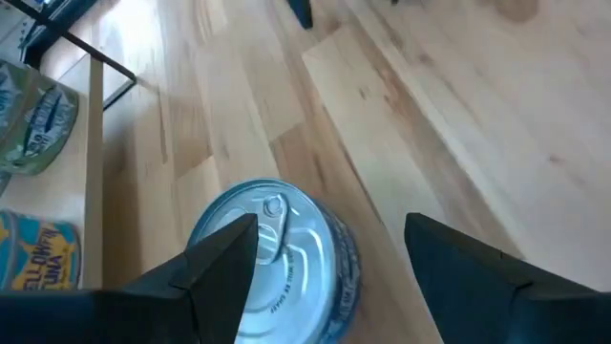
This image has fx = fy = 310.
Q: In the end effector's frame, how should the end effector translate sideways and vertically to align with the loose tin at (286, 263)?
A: You'd move 1.8 cm left and 2.1 cm down.
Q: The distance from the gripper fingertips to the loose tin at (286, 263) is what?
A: I estimate 3.0 cm.
